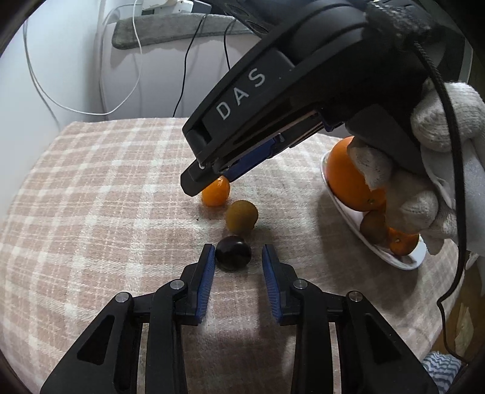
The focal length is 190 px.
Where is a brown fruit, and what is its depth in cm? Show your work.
Position in the image: (241, 215)
Edge pixels: (227, 210), (254, 224)
Apparent span = sqrt((254 - 227)**2 + (224 - 210)**2) = 30 px
Real span ~ 2.3 cm
Distance from the camera = focal length * real span / apparent span = 190 * 2.3 / 30 = 14.6 cm
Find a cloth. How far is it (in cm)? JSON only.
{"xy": [102, 219], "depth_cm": 12.5}
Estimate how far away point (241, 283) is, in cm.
11.9
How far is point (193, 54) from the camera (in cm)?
31.2
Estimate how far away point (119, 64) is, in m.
0.277
